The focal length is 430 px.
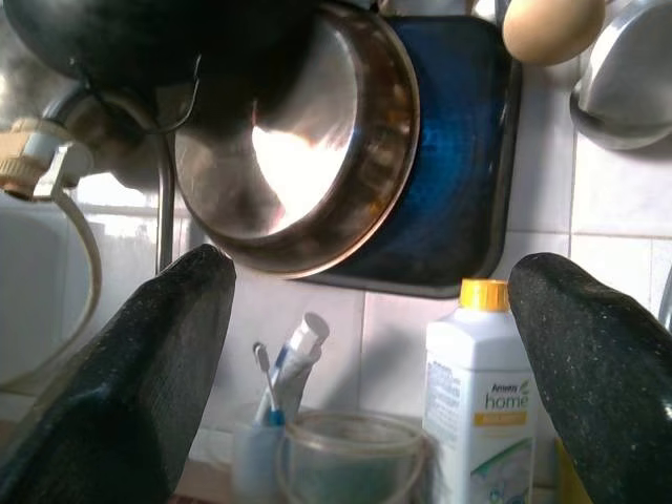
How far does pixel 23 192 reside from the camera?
0.291m

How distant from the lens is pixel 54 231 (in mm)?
522

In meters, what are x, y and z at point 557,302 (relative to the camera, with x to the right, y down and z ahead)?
(0.043, 0.011, 0.082)

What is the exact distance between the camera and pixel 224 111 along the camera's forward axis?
1.279 ft

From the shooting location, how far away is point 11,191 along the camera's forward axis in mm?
293

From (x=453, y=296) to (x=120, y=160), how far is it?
0.386 meters

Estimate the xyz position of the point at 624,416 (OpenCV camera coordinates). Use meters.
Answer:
(0.043, 0.025, 0.063)

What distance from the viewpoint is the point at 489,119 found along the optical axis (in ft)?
1.169

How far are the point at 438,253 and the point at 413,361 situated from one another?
4.60 inches

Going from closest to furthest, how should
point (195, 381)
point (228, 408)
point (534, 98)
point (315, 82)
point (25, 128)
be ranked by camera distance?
1. point (195, 381)
2. point (25, 128)
3. point (315, 82)
4. point (534, 98)
5. point (228, 408)

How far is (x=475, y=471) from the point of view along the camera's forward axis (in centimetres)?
30.7

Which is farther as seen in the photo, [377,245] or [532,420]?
[377,245]

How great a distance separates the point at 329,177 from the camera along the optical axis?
0.343 meters

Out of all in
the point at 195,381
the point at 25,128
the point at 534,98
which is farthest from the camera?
the point at 534,98

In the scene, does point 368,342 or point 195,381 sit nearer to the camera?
point 195,381

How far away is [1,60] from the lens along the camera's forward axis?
37.7cm

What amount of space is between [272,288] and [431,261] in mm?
173

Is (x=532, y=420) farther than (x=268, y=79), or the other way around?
(x=268, y=79)

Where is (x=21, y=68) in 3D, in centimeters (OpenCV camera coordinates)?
(-27.5, -15.6, 37.0)

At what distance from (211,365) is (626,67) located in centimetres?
36.9

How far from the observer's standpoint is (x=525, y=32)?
1.091 ft

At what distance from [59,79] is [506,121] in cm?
38.4

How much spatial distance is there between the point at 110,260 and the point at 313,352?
29.4 centimetres
